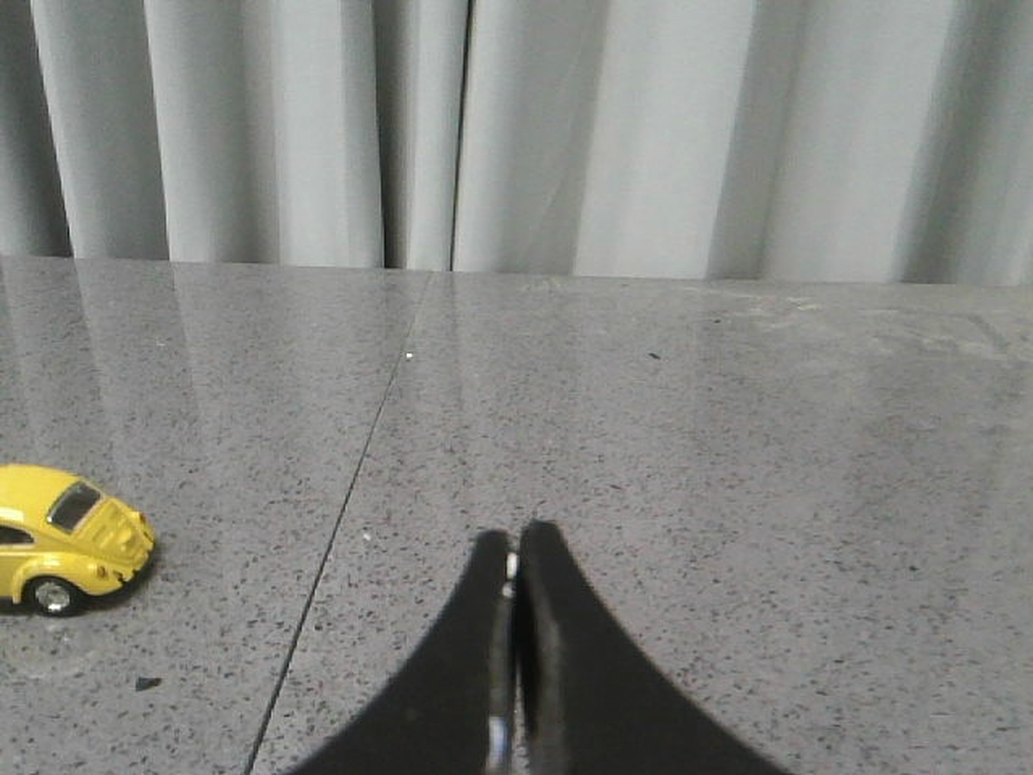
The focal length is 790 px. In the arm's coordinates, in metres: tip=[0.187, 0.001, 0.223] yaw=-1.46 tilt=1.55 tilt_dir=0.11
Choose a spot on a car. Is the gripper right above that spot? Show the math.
Car: at (73, 541)
Going straight down, the gripper lands: below the image
Offset right in the image ≈ -0.162 m
Offset up in the image ≈ 0.143 m
Image right, in the arm's axes = (cos(yaw), sin(yaw)) = (cos(-1.46), sin(-1.46)) = (0.111, -0.994)
Image up, in the arm's axes = (-sin(yaw), cos(yaw)) = (0.994, 0.111)
Move = offset right × image right + offset up × image up = -0.162 × (0.111, -0.994) + 0.143 × (0.994, 0.111) = (0.124, 0.177) m
New position = tip + move = (0.187, 0.001) + (0.124, 0.177) = (0.311, 0.178) m
Length of the move = √(0.124² + 0.177²) = 0.216 m
Lined up (within 0.02 m)? 0.216 ≥ 0.02, so no
